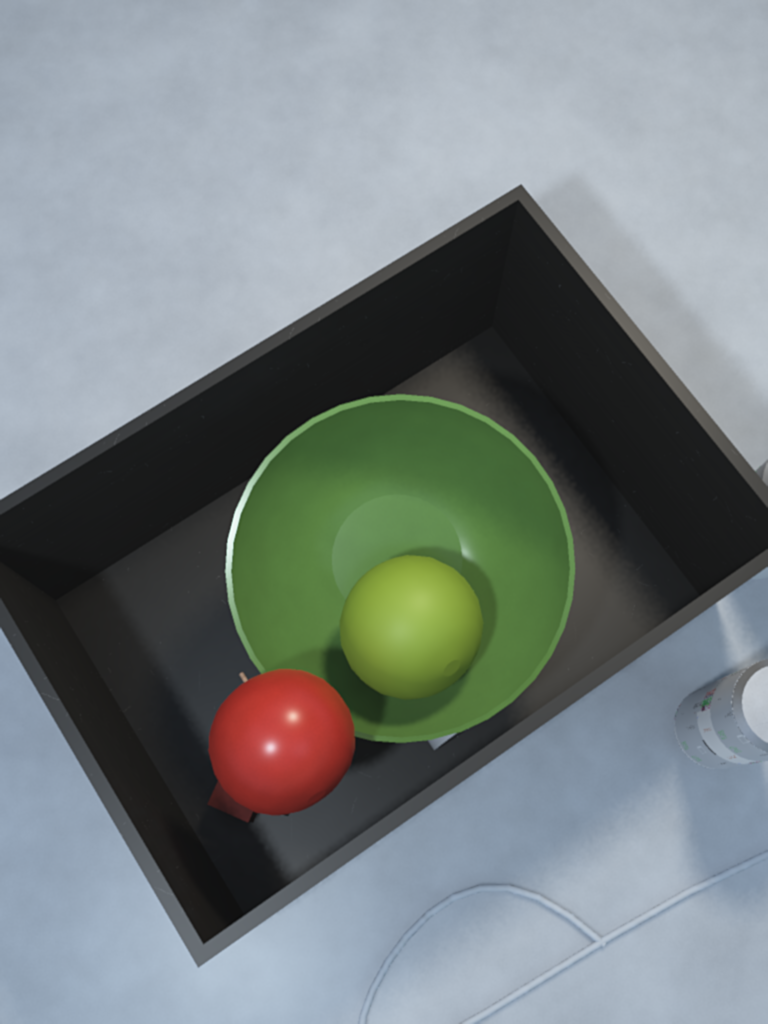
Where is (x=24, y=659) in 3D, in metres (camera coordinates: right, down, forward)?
(-0.186, 0.076, 0.562)

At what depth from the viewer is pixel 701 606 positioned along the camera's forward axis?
568 millimetres

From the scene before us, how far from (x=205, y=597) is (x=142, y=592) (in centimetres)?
4.3

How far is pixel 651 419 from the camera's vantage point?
64.9cm

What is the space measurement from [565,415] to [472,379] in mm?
72

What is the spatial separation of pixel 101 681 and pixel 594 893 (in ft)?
1.132

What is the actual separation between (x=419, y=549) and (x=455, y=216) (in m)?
0.300

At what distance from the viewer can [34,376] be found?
0.790 meters

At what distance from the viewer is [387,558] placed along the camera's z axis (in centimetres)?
66.0

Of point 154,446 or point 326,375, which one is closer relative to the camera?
point 154,446

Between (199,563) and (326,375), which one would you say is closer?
(326,375)

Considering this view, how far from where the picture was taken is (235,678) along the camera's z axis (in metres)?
0.725

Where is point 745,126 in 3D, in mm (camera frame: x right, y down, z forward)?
(282, -301, 848)

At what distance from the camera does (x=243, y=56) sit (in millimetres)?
868

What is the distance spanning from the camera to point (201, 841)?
0.696 m

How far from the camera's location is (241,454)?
0.717m

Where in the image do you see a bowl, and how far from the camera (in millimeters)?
(387, 508), 658 millimeters

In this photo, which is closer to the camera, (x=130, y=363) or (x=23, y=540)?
(x=23, y=540)
